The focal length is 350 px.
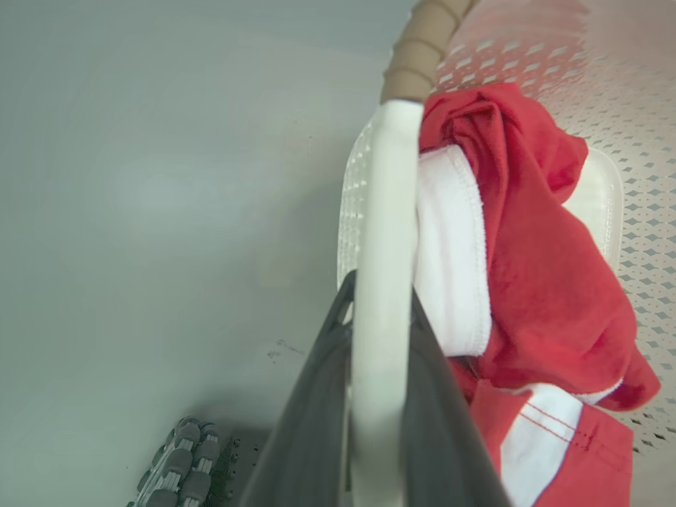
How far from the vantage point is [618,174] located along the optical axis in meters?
0.24

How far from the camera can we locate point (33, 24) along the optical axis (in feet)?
0.97

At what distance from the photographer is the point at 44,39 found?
0.982ft

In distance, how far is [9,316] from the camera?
33.9 cm

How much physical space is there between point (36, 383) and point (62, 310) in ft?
0.26

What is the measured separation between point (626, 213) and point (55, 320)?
0.51 m

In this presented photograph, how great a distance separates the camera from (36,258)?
1.096 ft

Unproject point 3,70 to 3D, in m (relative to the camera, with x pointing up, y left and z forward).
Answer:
(0.149, 0.273, 0.294)

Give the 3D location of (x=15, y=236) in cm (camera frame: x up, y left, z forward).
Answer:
(1.5, 29.6, 33.2)

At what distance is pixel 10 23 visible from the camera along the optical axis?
0.29 meters

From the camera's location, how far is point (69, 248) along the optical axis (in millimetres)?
335

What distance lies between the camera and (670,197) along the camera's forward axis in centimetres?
21.5

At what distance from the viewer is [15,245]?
0.33 meters

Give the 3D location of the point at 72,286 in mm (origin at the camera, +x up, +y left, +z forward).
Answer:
(-31, 248, 337)
